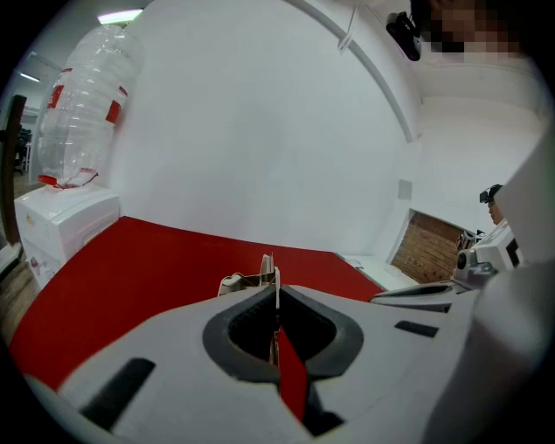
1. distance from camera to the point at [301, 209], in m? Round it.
0.67
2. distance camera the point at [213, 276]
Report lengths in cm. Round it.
32
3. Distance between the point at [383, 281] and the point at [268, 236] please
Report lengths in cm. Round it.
78
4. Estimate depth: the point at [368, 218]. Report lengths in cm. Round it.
102
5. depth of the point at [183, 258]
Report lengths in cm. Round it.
32
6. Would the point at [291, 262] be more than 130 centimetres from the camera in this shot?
No
